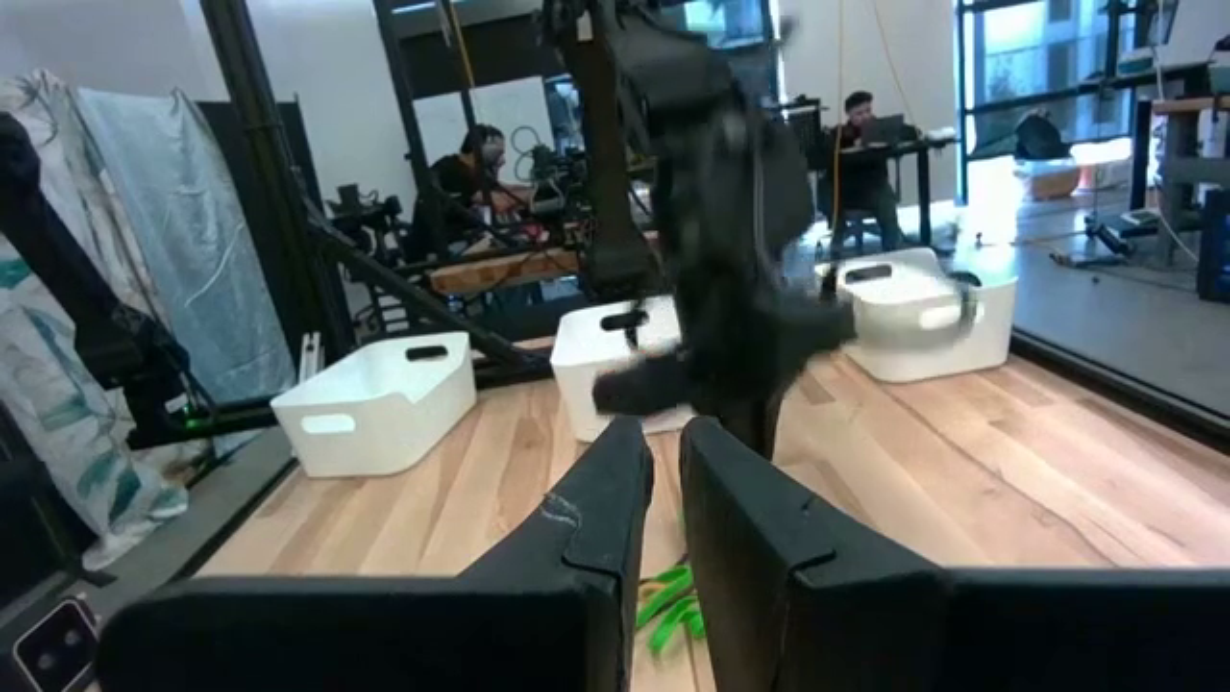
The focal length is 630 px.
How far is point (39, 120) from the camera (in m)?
1.290
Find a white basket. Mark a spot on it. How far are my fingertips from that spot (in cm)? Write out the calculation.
Where the fingertips would meet: pixel (674, 454), depth ≈ 10.9 cm
White basket: pixel (369, 414), depth ≈ 56.9 cm
Ahead = object depth - fingertip depth = 56.9 - 10.9 = 46.0 cm
Right of the fingertips ≈ -23.1 cm
Down from the fingertips ≈ 4.2 cm
Straight-line distance = √(ahead² + right² + down²) = √(46.0² + (-23.1)² + 4.2²) = 51.6 cm
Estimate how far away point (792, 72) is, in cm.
380.4
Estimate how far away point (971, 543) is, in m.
0.362
